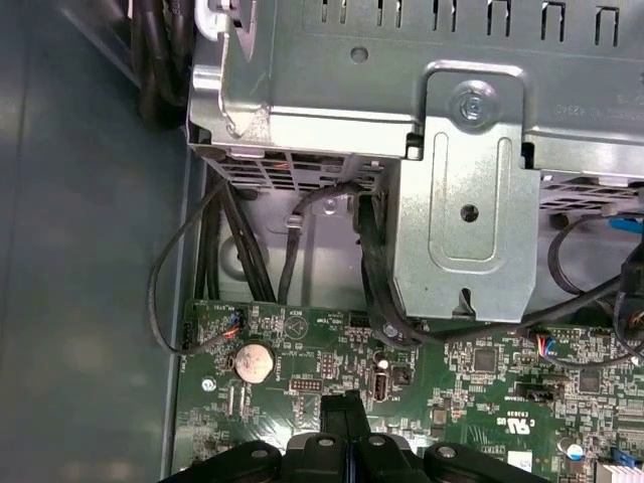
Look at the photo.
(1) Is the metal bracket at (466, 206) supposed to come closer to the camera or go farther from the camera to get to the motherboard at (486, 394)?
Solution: farther
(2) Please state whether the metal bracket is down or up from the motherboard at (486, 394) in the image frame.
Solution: up
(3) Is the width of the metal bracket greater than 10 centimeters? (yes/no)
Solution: no
